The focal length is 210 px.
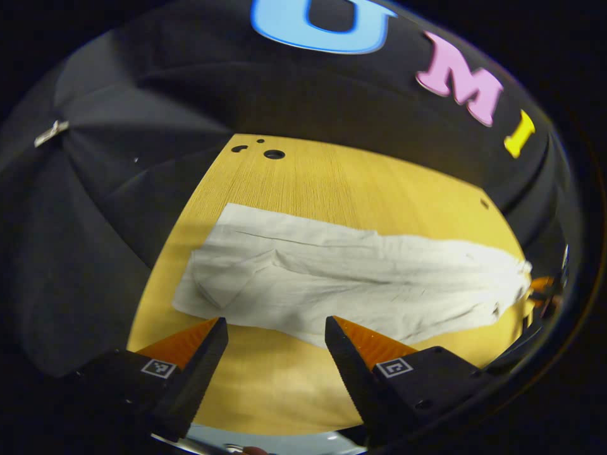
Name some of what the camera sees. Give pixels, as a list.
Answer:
- yellow wood-grain tabletop [315, 184]

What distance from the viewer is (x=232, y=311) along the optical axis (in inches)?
7.29

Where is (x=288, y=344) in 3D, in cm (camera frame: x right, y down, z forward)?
(-1.2, 13.5, 17.3)

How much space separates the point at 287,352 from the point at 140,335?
0.541 feet

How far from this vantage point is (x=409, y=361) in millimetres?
64

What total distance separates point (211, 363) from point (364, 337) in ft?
0.301

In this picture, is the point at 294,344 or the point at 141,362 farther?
the point at 294,344

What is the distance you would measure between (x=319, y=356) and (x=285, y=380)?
0.045 m

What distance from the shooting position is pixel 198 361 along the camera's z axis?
0.218 feet

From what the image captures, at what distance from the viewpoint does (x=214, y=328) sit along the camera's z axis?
10.6cm

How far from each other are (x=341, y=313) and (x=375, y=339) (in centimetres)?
10.5

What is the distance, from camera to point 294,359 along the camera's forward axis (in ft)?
0.533

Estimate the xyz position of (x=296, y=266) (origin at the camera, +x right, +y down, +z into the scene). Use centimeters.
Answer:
(-0.7, 5.2, 23.3)

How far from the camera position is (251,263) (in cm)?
22.5

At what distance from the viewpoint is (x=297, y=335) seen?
0.179 m

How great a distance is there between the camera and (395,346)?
3.44 inches
